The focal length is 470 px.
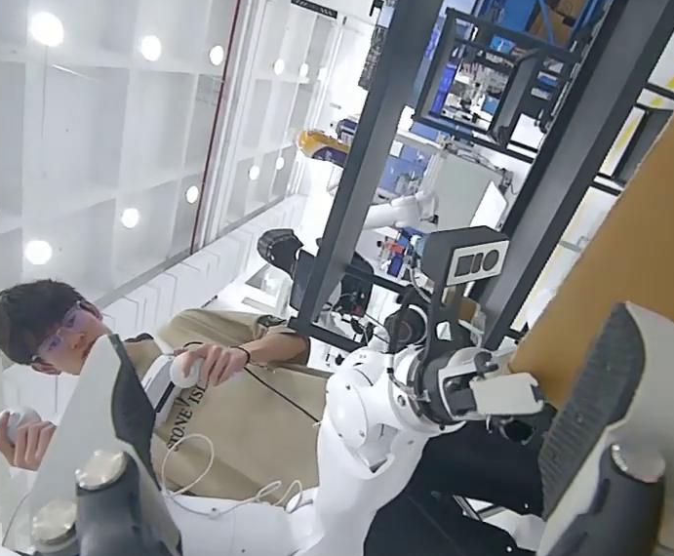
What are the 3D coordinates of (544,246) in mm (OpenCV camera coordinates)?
(320, -41, 722)

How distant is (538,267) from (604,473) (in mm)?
726

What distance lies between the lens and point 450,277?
34.8 cm

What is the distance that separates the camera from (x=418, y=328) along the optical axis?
39.3cm

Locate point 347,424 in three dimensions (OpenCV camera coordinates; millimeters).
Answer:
(7, 144, 446)

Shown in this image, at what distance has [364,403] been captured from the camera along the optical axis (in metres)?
0.426

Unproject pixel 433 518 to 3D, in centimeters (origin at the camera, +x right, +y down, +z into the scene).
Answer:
(17.5, 46.2, 87.3)

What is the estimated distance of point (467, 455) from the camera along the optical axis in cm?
88.9

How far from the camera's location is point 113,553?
6.9 centimetres

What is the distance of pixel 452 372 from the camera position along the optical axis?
34.8cm

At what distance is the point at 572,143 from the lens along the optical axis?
77.5 centimetres

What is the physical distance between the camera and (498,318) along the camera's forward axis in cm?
80.2

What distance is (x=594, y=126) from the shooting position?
26.87 inches
